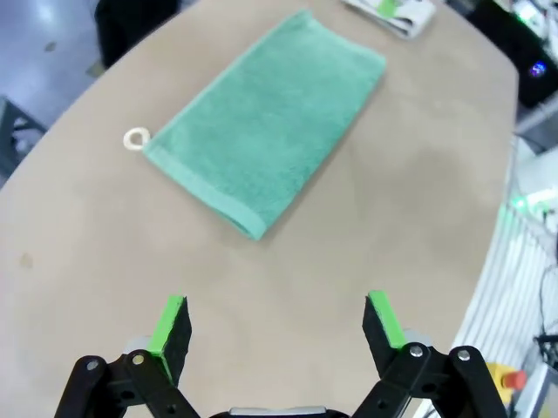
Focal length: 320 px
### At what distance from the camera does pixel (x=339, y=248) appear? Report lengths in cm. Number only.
35.7

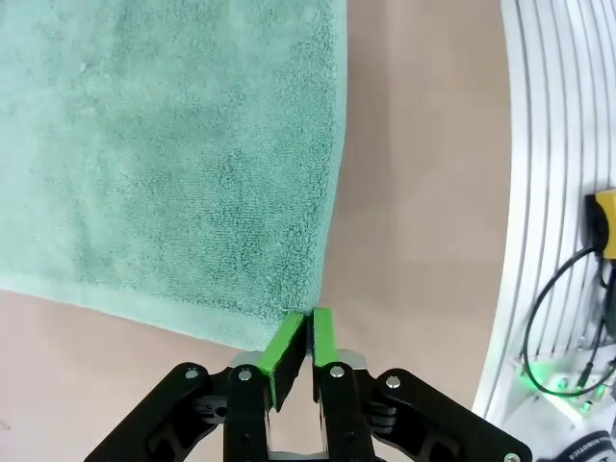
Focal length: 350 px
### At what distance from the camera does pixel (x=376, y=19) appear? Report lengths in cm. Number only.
18.6

